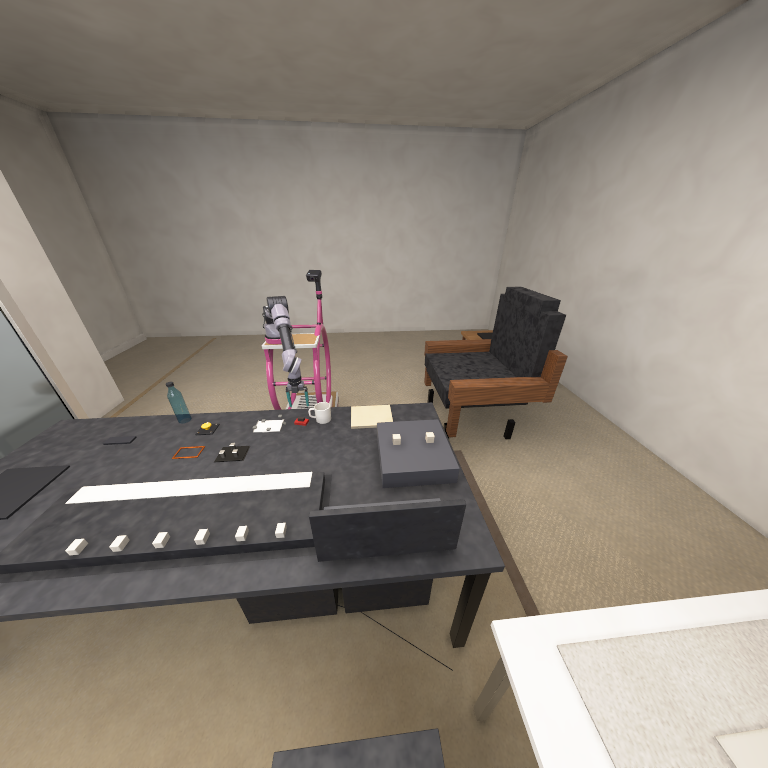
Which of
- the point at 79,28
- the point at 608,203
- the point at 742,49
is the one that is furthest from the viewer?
the point at 608,203

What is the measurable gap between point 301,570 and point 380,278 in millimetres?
4652

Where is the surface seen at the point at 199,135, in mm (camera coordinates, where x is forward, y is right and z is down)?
(3738, -2500, -3368)

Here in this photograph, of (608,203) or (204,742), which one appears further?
(608,203)

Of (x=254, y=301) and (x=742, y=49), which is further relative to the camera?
(x=254, y=301)

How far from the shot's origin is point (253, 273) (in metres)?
4.621

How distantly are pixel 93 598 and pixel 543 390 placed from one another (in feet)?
8.358

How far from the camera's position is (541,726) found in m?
0.634

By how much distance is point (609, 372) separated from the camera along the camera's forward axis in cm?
284.3

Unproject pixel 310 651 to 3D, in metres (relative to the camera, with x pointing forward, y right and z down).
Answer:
(1.270, -0.338, 1.232)

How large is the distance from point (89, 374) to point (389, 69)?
13.451 ft

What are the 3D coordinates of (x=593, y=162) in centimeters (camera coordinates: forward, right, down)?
(293.2, 222.7, -235.5)

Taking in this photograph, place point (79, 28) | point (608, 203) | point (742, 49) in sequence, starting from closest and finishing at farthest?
1. point (742, 49)
2. point (79, 28)
3. point (608, 203)

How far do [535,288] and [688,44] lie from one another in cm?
223.5

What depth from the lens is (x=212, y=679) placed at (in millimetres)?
1189

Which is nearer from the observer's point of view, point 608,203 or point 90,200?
point 608,203

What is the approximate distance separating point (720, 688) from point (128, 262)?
6.692m

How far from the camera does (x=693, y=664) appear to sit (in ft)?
2.363

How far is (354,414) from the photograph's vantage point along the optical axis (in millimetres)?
1634

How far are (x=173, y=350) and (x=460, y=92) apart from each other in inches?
202.91

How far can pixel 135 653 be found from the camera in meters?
1.261

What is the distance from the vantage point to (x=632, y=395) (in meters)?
2.612

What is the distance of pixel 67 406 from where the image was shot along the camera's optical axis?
1.751 m
